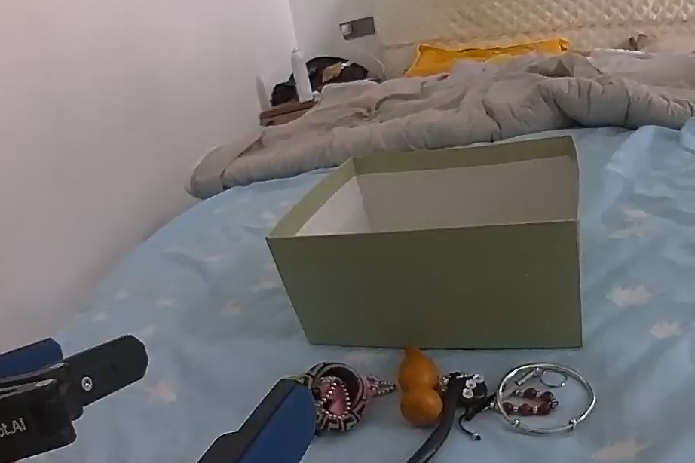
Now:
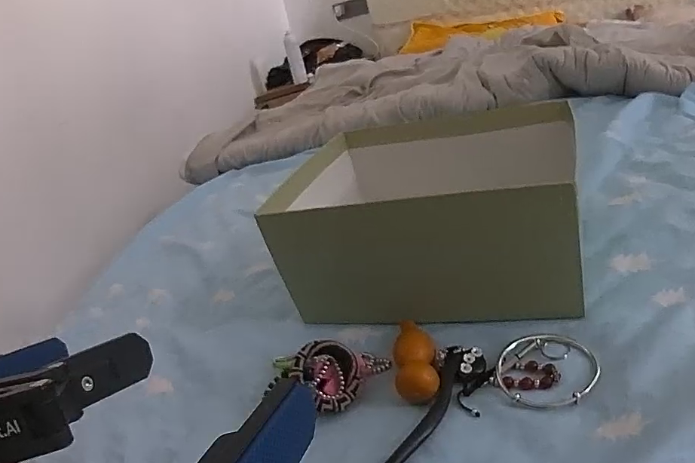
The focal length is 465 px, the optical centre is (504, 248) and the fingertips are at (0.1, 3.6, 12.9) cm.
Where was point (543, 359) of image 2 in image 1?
[541, 387]
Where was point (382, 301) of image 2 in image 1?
[387, 323]
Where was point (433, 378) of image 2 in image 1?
[436, 401]
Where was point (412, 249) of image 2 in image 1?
[419, 278]
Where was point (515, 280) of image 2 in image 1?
[516, 310]
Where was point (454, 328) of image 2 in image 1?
[457, 354]
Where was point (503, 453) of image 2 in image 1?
out of view
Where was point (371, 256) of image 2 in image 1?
[379, 281]
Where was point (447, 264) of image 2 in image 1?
[452, 293]
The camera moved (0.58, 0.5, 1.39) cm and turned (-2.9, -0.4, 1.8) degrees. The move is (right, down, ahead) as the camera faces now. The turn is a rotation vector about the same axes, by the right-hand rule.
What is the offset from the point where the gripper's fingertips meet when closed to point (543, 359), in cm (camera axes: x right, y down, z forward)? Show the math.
Same point in image 1: (541, 387)
Lens distortion: small
Corrected for the turn = (541, 387) rotated by (2.9, 0.4, -1.8) degrees = (548, 361)
Parallax in x = 548 − 543 = 5 px, too small to triangulate
Depth ≈ 29.5 cm
Right of the camera ≈ 2.5 cm
Down from the camera ≈ 7.2 cm
Offset = (right, down, depth) − fingertips = (2.5, 7.2, 29.5) − (0.1, 3.6, 12.9) = (2.4, 3.6, 16.6) cm
Between the fingers? no
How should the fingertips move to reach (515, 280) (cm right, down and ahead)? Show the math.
Same point in image 1: (516, 310)
Lens distortion: small
Corrected for the turn = (516, 310) rotated by (2.9, 0.4, -1.8) degrees = (521, 286)
Parallax in x = 521 − 515 = 6 px, too small to triangulate
Depth ≈ 31.0 cm
Right of the camera = (x − centre x) × depth / focal length = (515 − 504) × 31.0 / 465 = 0.7 cm
Down from the camera = (y − centre y) × depth / focal length = (280 − 248) × 31.0 / 465 = 2.1 cm
Offset = (right, down, depth) − fingertips = (0.7, 2.1, 31.0) − (0.1, 3.6, 12.9) = (0.6, -1.5, 18.1) cm
Between the fingers? no
